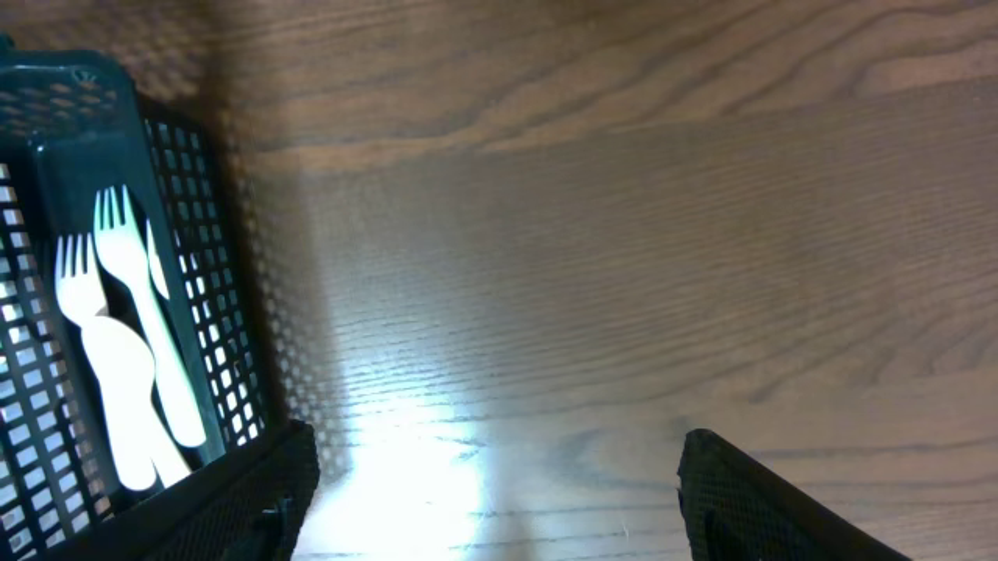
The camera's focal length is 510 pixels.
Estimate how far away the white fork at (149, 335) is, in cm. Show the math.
True size: about 15.6 cm
Endpoints: (103, 193), (186, 447)
Size in pixels = sqrt((186 - 103)^2 + (447 - 193)^2) = 267 px
Distance from the camera = focal length * true size / size in pixels = 510 * 15.6 / 267 = 29.8 cm
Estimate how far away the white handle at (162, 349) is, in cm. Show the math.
True size: about 10.3 cm
Endpoints: (142, 282), (192, 446)
Size in pixels = sqrt((192 - 142)^2 + (446 - 282)^2) = 171 px
Distance from the camera = focal length * true size / size in pixels = 510 * 10.3 / 171 = 30.7 cm
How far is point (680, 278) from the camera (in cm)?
30.7
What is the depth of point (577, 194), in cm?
29.7
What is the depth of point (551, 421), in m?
0.321
